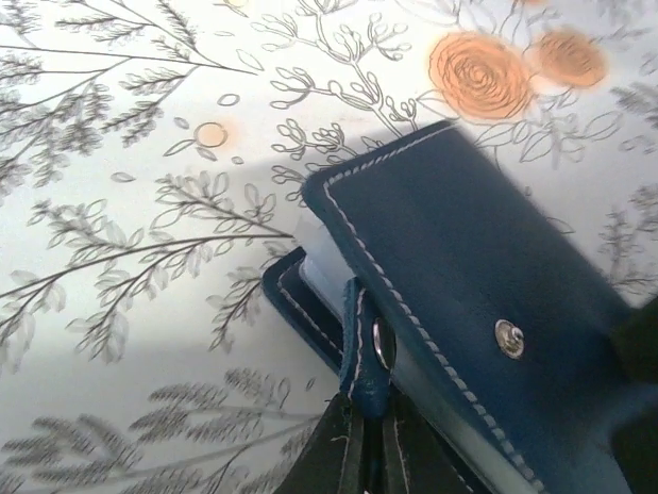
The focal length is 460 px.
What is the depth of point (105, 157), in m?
0.131
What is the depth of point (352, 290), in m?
0.090
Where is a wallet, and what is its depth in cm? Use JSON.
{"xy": [503, 311], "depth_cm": 10.3}
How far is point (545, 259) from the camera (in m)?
0.125
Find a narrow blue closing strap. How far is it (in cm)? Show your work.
Location: (361, 373)
Opposite edges: (364, 289), (364, 416)
Span in the image = 416 - 289 = 127 px
Physical span ≈ 2.3 cm
Depth = focal length × physical span / span in the image = 460 × 2.3 / 127 = 8.3 cm
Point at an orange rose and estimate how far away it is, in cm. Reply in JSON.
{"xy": [477, 69], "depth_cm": 16.6}
